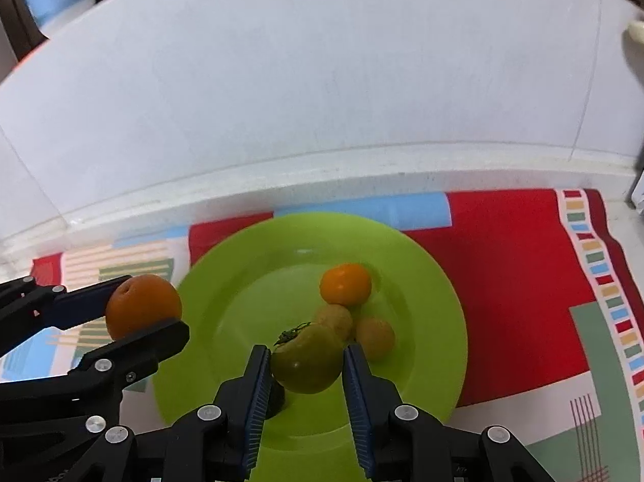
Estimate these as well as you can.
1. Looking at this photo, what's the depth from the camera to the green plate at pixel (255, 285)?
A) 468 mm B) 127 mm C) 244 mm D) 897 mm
C)
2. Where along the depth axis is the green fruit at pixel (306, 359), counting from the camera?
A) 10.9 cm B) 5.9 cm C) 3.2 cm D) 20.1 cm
A)
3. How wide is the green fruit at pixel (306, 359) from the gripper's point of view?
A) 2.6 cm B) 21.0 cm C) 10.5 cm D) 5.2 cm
A)
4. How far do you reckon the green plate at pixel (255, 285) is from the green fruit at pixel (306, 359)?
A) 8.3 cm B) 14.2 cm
B)
